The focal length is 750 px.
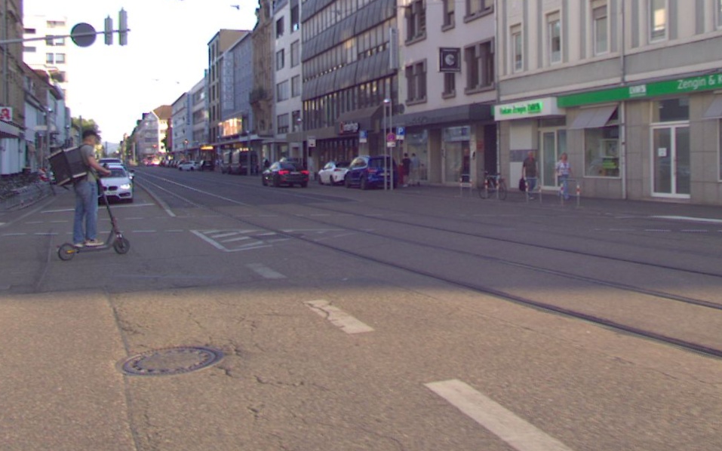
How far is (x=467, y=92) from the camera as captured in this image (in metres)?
36.0

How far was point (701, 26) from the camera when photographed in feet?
70.4

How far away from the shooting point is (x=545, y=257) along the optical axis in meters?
10.1

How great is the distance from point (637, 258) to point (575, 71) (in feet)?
62.1

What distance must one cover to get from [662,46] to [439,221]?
1135cm

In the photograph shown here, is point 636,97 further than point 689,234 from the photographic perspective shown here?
Yes

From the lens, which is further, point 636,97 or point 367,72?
point 367,72

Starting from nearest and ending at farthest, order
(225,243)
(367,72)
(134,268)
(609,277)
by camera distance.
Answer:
(609,277) → (134,268) → (225,243) → (367,72)

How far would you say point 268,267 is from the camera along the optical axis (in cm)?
947

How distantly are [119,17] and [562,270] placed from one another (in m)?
18.5

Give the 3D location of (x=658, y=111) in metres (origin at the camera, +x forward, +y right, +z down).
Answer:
(24.27, 9.79, -3.62)

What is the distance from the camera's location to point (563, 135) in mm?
31221

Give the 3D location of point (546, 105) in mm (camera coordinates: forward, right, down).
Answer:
(28168, 7067, -4424)

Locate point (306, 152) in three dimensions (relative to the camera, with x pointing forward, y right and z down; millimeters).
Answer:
(66951, -4751, -6318)

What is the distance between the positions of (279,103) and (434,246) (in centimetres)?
6574

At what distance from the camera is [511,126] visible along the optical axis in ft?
105

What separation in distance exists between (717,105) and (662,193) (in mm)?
3999

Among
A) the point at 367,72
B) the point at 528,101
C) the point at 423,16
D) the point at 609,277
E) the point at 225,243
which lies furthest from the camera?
the point at 367,72

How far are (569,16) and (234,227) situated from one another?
1740 centimetres

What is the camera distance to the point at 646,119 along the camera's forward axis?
2415 cm

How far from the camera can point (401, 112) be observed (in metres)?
42.4

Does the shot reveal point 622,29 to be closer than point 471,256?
No

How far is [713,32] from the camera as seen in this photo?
68.9ft
